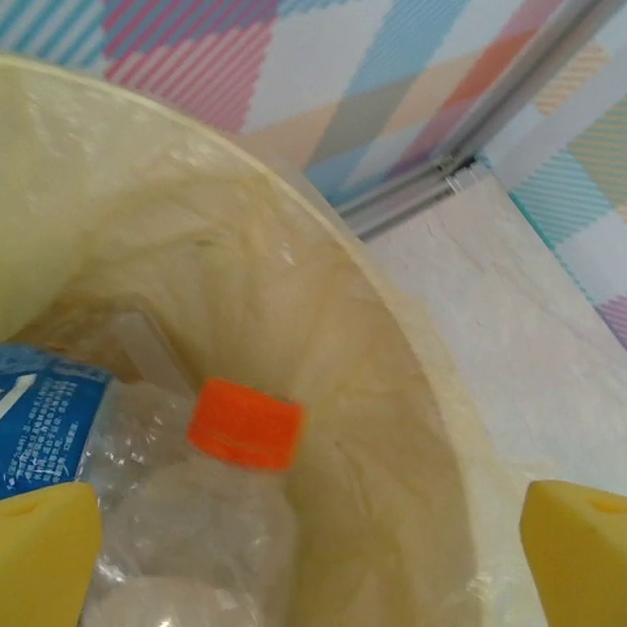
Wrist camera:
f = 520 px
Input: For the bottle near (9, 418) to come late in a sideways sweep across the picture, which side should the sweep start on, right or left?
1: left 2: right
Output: 2
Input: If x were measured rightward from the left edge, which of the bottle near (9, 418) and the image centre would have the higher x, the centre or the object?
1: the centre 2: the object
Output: 1
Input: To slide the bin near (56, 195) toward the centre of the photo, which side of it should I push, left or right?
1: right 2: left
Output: 2
